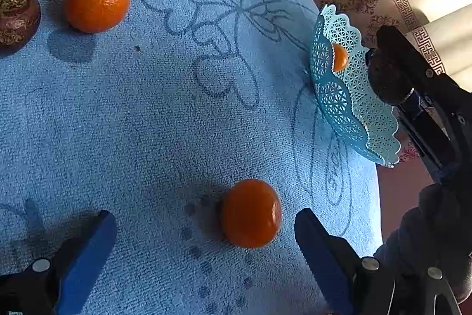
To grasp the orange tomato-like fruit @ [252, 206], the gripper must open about 1.4 in.
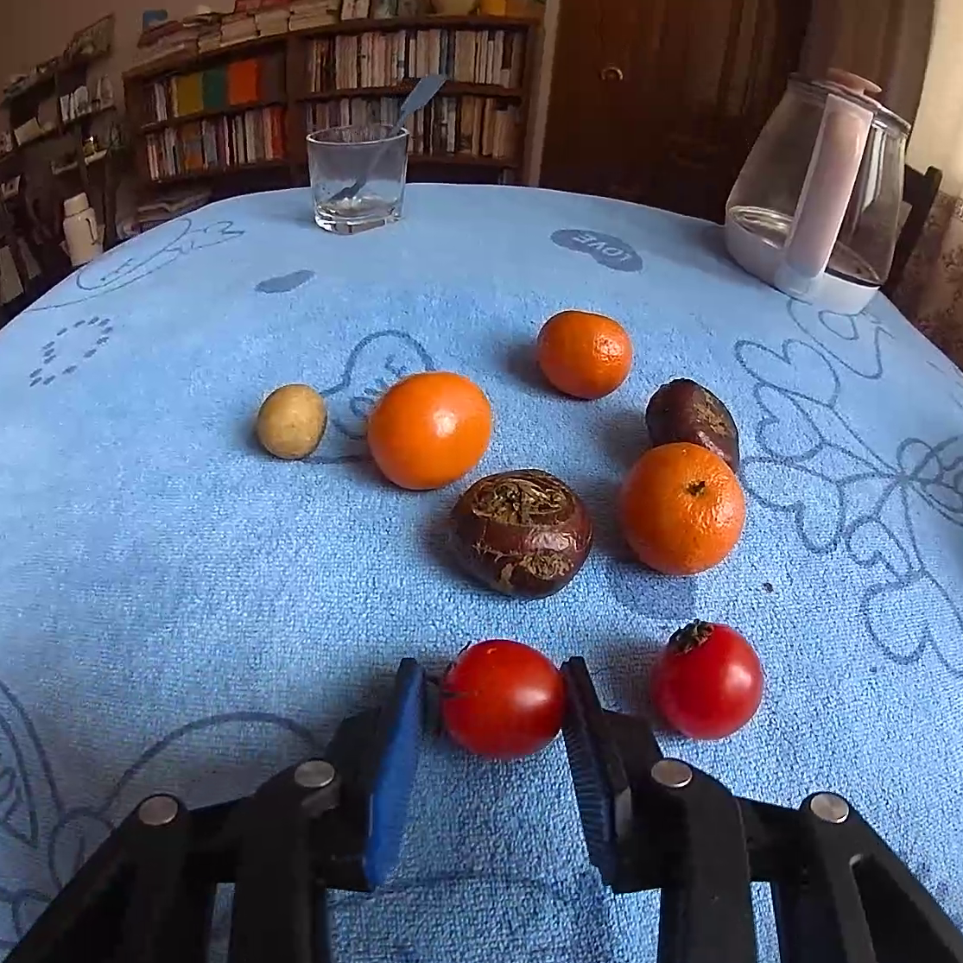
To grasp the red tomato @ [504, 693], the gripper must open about 1.0 in.
